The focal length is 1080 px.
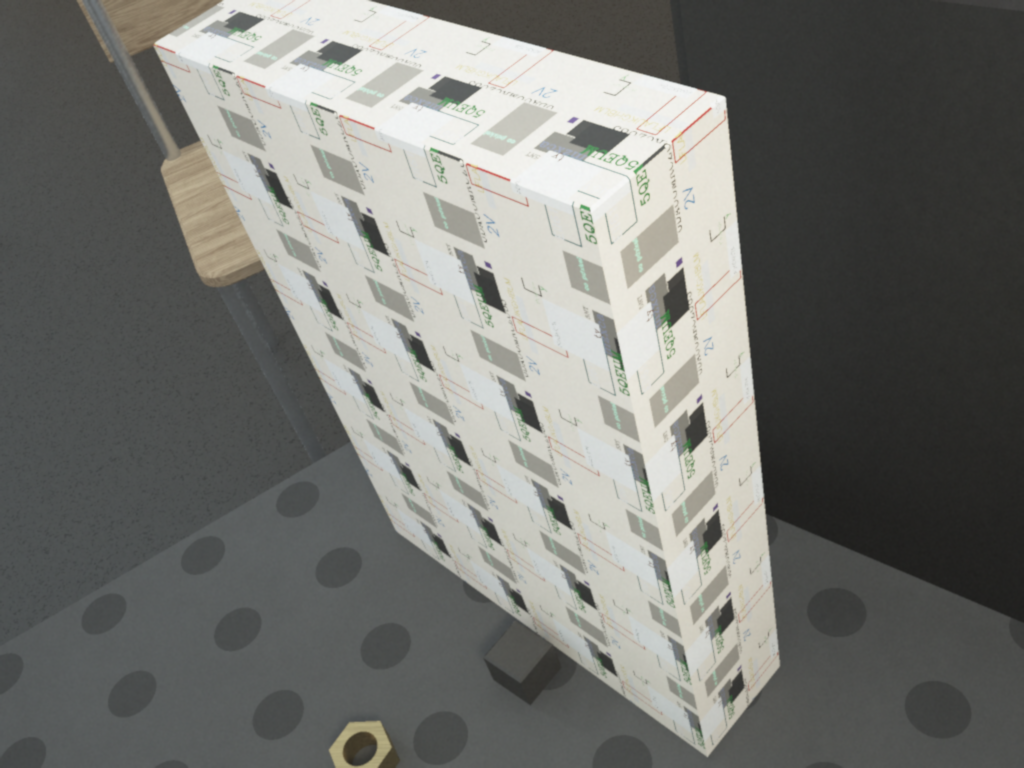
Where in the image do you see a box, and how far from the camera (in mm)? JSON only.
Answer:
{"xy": [516, 321], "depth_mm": 319}

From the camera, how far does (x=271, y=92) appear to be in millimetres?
336

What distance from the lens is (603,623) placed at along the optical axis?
0.440 m

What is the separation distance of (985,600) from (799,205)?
21.0 centimetres

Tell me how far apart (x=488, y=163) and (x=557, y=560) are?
0.199 m

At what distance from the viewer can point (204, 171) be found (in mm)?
1827

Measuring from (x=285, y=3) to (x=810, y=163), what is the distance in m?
0.190

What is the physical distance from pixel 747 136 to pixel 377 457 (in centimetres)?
23.5

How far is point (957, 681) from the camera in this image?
1.495ft

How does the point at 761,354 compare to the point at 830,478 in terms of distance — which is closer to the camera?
the point at 761,354

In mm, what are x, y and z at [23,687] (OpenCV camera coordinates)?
(-256, 159, 564)

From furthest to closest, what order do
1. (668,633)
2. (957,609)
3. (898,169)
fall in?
(957,609)
(668,633)
(898,169)

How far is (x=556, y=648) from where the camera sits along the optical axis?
1.672 ft

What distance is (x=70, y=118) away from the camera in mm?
3144

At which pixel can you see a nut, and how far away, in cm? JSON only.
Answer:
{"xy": [362, 739], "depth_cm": 49.2}

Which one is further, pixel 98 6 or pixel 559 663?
pixel 98 6

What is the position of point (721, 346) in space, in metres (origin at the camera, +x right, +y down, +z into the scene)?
(0.063, -0.011, 0.326)

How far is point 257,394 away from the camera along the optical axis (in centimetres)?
210.6

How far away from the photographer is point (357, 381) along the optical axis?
18.17 inches
